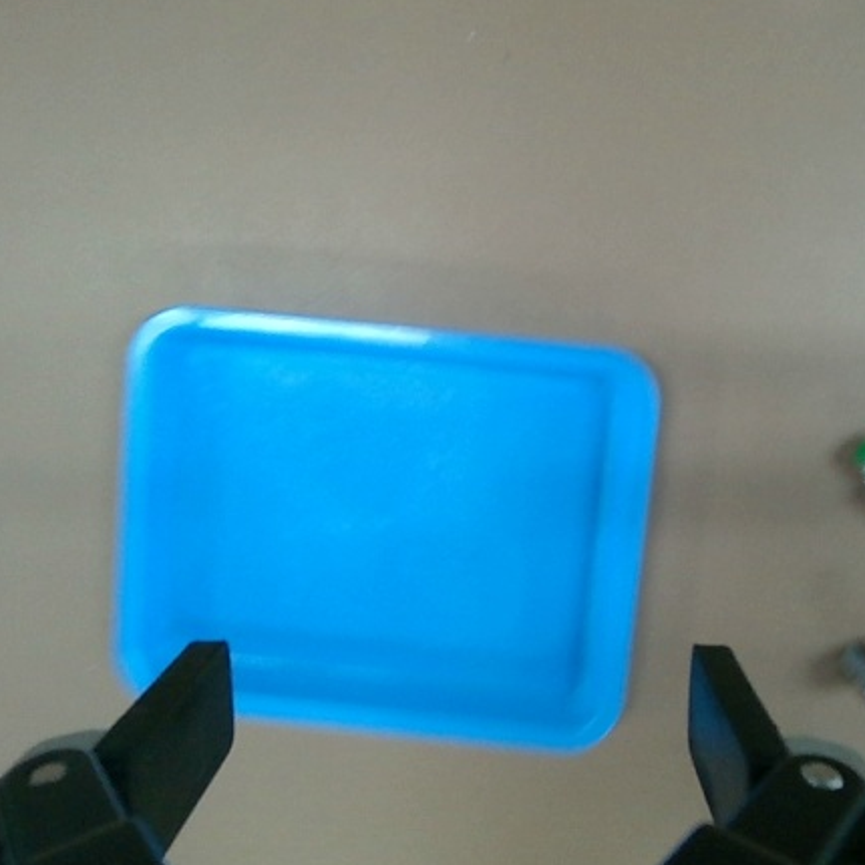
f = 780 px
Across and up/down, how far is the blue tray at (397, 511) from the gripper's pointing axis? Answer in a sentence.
To center the blue tray at (397, 511) on the tool axis, the gripper moves 6.5 centimeters left and 4.7 centimeters down.

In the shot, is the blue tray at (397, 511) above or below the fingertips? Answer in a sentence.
The blue tray at (397, 511) appears above the fingertips in the shot.

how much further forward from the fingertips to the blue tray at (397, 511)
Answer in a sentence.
The fingertips would draw level with the blue tray at (397, 511) after a forward move of 35.2 centimeters.

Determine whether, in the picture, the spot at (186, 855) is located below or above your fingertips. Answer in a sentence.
In the picture, the spot at (186, 855) is below the fingertips.

